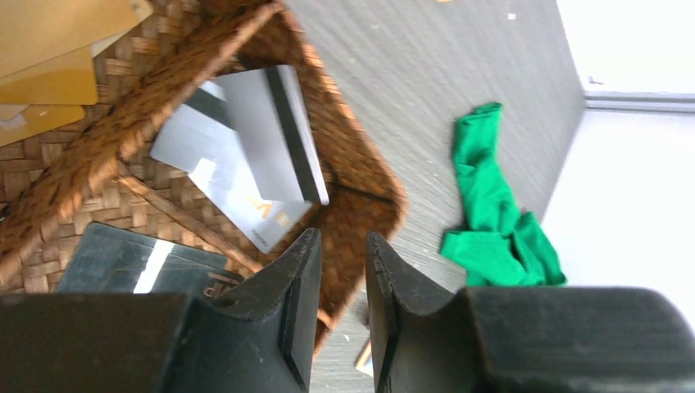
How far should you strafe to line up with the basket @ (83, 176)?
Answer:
88 millimetres to the left
